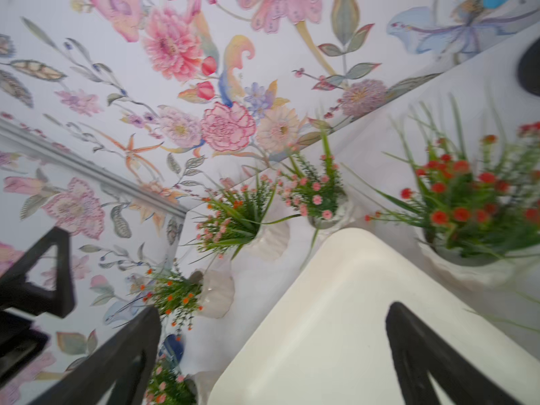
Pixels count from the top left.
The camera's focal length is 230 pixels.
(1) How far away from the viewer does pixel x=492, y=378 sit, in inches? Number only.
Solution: 9.1
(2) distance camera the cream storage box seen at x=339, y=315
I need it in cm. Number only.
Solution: 35.0
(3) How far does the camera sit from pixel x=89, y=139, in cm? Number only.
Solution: 60.5
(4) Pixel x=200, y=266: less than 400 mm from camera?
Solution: No
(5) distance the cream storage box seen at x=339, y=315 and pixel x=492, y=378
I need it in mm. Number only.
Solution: 166
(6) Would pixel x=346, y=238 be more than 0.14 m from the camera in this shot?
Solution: Yes
